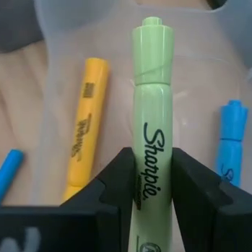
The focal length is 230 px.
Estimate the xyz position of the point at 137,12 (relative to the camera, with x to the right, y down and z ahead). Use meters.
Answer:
(0.010, -0.096, 0.196)

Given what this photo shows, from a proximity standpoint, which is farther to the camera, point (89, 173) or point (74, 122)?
point (74, 122)

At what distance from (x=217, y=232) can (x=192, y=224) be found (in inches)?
0.68

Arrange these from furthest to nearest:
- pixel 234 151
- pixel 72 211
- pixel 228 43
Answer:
pixel 228 43
pixel 234 151
pixel 72 211

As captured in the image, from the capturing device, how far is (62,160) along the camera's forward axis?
0.617 ft

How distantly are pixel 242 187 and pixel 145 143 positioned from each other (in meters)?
0.12

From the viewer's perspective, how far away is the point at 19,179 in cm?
18.9

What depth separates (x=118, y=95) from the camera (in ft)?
0.62

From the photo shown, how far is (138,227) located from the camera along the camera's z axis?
95 mm

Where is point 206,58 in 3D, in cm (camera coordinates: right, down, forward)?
(6.4, -5.4, 18.7)

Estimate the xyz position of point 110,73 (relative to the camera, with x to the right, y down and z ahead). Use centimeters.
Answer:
(-1.3, -4.3, 19.3)

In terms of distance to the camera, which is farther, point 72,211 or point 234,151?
point 234,151

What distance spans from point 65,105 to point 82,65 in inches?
1.43

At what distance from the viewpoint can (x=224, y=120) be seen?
165 mm

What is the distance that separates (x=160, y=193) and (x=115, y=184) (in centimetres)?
3.0

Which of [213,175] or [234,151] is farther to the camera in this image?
[234,151]

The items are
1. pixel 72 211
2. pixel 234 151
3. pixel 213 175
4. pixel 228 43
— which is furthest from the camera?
pixel 228 43

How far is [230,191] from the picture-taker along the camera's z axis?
6.7 cm

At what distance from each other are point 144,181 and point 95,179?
0.03m

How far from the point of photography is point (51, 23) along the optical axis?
0.18m

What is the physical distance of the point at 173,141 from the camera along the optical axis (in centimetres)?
18.2

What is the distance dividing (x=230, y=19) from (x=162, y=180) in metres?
0.15

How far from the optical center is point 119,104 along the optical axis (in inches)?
7.45
